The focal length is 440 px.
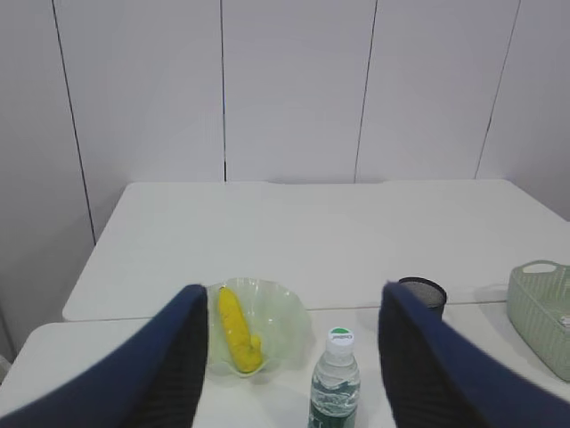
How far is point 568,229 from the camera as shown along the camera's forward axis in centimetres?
115.4

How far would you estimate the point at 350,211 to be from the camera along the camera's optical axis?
3.922ft

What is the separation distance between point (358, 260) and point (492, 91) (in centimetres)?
72.2

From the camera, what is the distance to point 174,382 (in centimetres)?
8.9

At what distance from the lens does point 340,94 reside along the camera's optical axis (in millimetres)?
1259

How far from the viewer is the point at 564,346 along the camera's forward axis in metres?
0.674

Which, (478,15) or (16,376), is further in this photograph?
(478,15)

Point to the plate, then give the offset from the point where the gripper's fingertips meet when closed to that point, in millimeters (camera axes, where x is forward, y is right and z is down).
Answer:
(280, 312), offset (652, -11, 167)

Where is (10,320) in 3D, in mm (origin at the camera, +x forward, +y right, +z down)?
(1474, -920, 403)

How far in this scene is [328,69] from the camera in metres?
1.220

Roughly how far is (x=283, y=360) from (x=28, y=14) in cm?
100.6

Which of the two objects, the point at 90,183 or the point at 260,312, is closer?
the point at 260,312

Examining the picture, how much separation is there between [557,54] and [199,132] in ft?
3.490

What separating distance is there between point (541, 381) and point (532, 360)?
0.141 ft

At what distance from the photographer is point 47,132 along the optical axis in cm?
120.4

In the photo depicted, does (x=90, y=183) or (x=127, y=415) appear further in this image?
(x=90, y=183)

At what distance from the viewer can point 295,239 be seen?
41.44 inches

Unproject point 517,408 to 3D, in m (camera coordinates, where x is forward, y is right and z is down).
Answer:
(0.065, 0.034, 0.031)
